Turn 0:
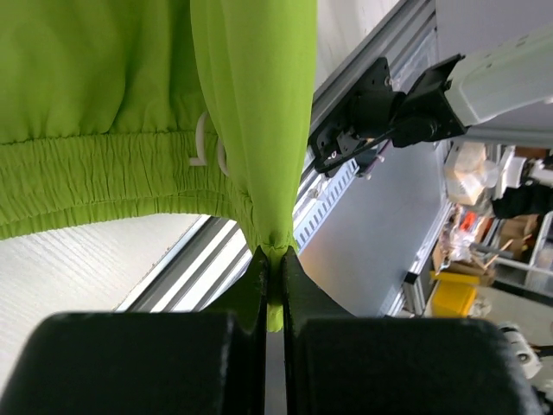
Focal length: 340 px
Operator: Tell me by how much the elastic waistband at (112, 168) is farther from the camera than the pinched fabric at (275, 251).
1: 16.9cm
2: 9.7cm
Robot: 2
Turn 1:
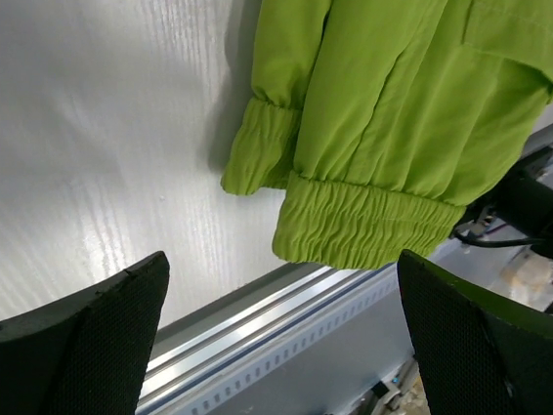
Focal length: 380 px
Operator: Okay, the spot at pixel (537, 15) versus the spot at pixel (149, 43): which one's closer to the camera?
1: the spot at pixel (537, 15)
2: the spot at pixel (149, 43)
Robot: 2
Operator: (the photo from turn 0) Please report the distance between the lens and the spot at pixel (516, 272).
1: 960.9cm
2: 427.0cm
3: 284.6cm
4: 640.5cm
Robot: 2
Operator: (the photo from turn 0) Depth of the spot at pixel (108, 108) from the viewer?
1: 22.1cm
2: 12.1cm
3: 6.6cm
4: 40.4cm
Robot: 1
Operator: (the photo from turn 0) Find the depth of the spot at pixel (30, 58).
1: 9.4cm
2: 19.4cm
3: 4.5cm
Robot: 2
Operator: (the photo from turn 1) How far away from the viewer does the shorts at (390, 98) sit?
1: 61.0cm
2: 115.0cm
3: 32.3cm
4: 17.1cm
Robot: 4
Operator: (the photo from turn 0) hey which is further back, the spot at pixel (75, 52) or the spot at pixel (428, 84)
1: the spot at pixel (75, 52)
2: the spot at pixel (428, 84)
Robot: 2
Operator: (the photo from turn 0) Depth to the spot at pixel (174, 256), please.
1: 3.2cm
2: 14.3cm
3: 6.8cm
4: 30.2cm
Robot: 4
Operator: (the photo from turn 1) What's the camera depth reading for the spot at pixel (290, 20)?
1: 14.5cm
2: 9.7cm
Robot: 1
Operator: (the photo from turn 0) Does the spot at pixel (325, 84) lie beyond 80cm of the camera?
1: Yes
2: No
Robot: 2
